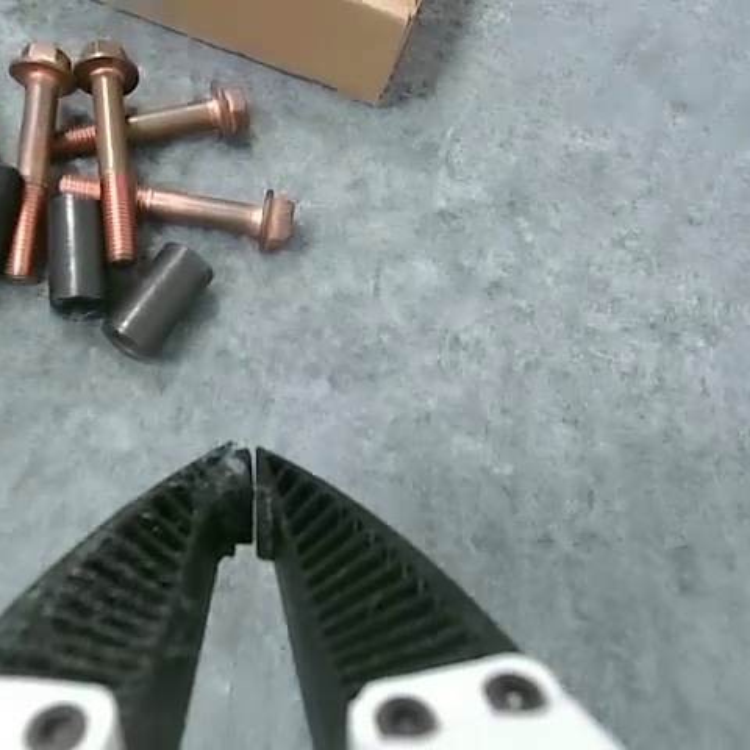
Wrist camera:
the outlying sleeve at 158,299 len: 3.5 cm.
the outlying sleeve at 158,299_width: 1.7 cm.
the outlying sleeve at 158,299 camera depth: 20.3 cm.
